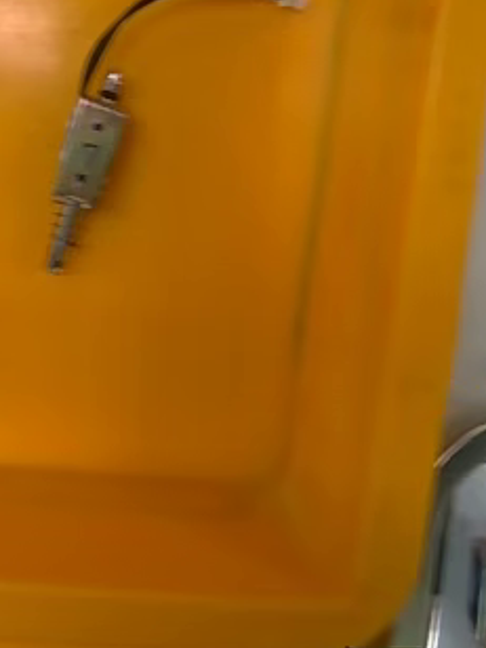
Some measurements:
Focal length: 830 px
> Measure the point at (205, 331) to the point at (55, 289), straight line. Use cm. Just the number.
4.8
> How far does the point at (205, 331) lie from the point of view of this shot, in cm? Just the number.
26.0
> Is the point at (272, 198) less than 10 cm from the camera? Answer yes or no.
no
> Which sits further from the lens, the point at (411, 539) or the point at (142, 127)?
point at (142, 127)
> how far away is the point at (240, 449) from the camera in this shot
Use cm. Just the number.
27.0
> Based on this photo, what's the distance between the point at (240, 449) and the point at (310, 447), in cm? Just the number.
2.8
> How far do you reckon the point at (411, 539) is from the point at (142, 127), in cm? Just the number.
13.7
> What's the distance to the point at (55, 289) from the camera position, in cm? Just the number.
24.9
